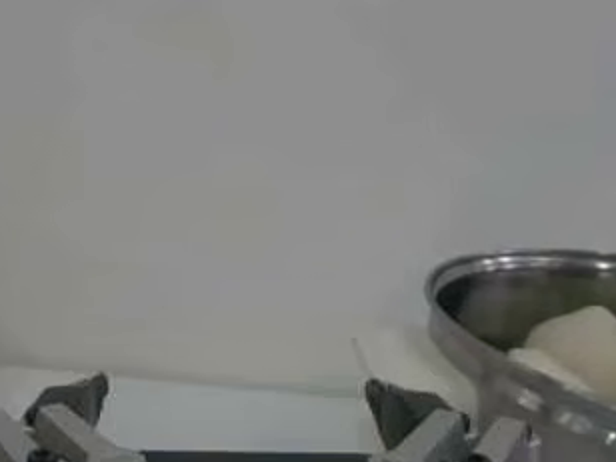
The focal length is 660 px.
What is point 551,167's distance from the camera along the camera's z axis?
0.663 metres

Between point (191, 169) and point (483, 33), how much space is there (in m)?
0.301

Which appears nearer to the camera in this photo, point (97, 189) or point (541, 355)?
point (541, 355)

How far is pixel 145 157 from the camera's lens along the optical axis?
2.128 ft

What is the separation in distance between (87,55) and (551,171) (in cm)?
46.1

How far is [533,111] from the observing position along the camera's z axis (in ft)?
2.139

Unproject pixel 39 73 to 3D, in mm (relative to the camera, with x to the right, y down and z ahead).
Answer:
(-268, -158, 629)

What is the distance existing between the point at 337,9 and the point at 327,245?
22.6 centimetres

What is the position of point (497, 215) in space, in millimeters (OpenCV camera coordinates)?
(179, -15, 671)

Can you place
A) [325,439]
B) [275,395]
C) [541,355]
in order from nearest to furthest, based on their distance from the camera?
[541,355], [325,439], [275,395]

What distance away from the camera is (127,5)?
0.619 m

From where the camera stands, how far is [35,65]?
627 millimetres

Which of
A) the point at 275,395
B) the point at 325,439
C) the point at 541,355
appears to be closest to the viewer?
the point at 541,355

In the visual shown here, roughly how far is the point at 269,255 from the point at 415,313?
15.9 centimetres

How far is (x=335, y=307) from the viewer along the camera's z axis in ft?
2.248

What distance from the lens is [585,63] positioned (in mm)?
645

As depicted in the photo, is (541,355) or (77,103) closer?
(541,355)

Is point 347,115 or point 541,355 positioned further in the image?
point 347,115

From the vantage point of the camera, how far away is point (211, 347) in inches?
27.17

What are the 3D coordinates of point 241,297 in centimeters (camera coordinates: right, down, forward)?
(-7.1, 6.8, 68.1)

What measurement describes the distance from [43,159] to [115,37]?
0.471 ft

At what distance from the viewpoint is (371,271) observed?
67.9 centimetres
